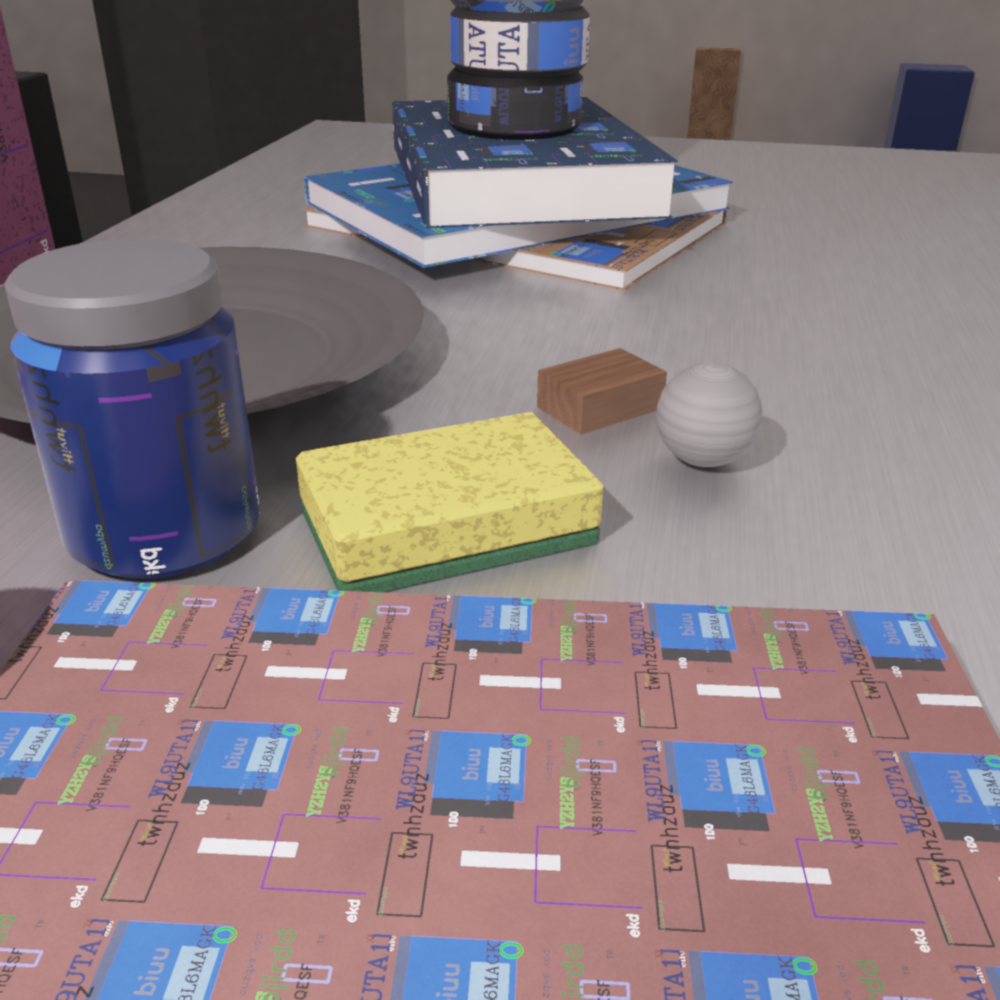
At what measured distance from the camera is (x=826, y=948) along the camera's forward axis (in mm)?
189

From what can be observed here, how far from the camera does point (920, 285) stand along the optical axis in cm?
57.2

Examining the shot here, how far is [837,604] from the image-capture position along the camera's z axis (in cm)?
31.3

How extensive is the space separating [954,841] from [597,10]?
329.7 cm

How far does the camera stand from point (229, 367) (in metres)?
0.305

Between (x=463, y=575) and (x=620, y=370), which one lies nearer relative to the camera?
(x=463, y=575)

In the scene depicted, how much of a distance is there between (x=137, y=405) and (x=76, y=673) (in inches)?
3.07

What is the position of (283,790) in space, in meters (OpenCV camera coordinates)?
(-0.048, 0.064, 0.221)

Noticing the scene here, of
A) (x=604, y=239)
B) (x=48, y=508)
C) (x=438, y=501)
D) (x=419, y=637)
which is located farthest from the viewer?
(x=604, y=239)

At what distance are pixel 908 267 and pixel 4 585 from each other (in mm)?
521

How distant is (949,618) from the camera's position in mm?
307

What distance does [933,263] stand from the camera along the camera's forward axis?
1.992 ft

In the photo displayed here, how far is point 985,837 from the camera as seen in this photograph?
211mm

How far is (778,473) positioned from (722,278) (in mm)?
231

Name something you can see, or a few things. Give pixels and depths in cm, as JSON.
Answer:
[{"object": "can", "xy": [514, 105], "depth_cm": 59.3}, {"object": "block", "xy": [600, 390], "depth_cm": 40.6}]

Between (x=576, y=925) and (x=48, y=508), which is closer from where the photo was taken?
(x=576, y=925)

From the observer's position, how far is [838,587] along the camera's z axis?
0.320 meters

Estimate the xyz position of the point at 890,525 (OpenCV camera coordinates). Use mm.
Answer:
(138, 9, 352)
